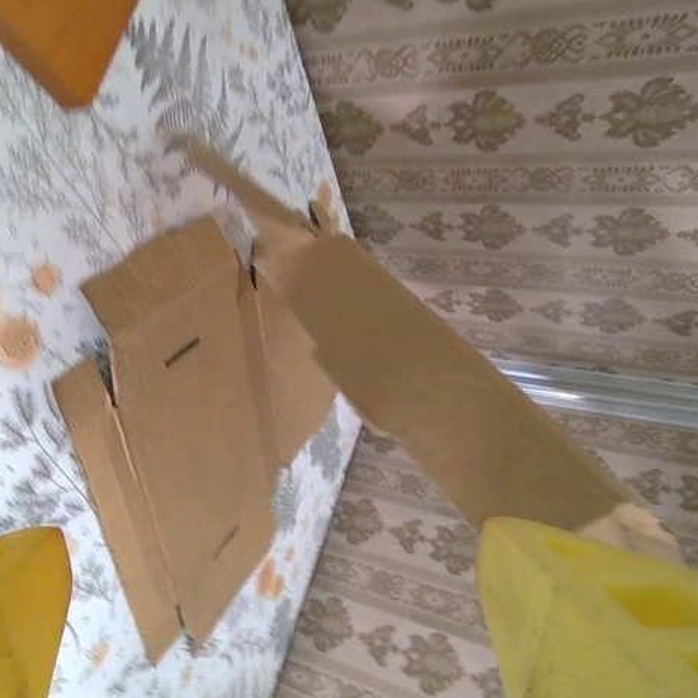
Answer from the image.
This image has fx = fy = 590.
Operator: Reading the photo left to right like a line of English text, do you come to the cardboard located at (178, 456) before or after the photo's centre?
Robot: before
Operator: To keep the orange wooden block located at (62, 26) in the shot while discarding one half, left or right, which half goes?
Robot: right
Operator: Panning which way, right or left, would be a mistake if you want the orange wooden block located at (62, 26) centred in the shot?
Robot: right
